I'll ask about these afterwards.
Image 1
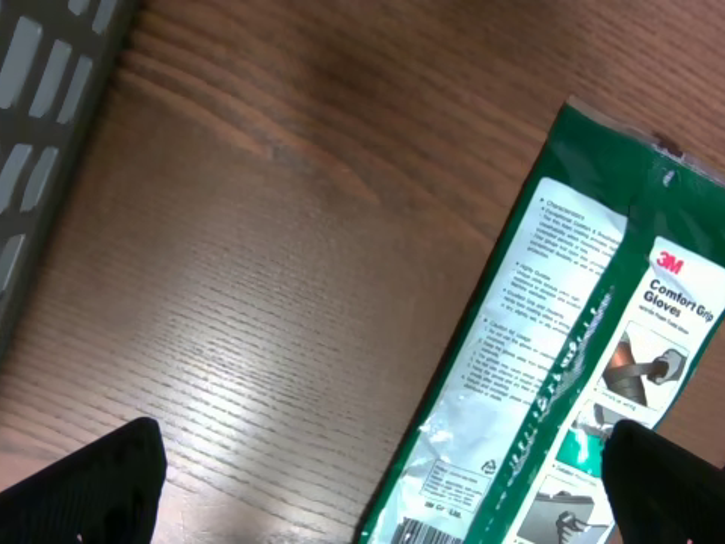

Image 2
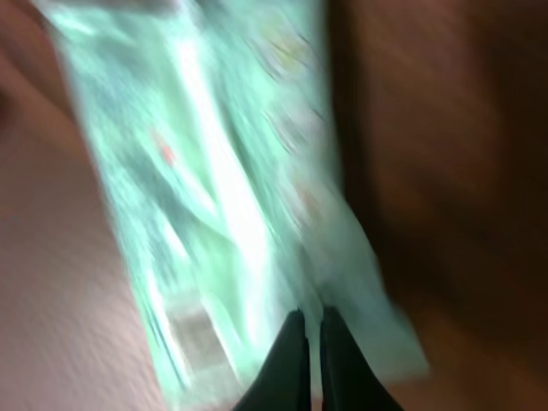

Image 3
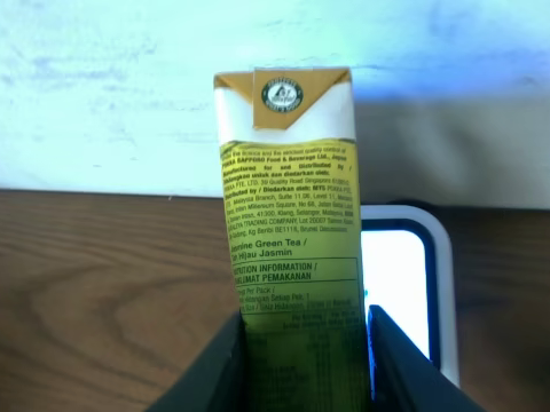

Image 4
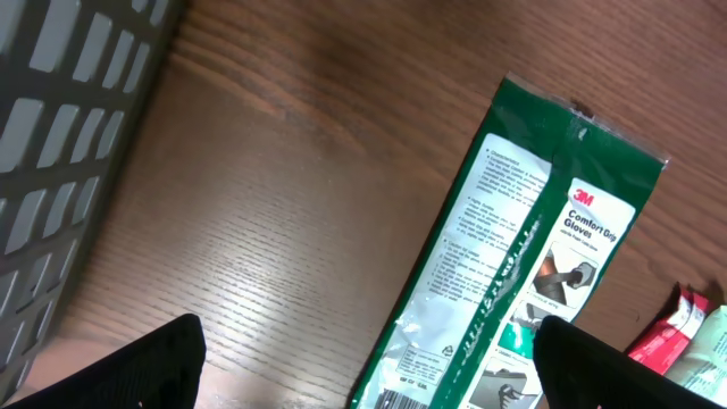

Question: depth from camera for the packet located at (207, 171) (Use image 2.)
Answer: 125 mm

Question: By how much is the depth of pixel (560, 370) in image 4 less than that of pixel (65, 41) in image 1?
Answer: 95 mm

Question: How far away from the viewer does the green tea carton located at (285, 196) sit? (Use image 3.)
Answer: 84 mm

